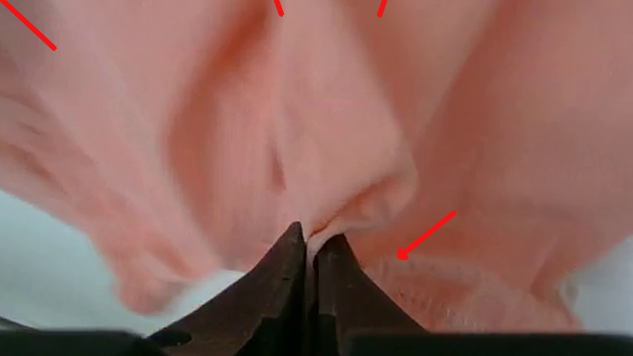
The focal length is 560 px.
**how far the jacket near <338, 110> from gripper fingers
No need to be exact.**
Approximately 66 millimeters

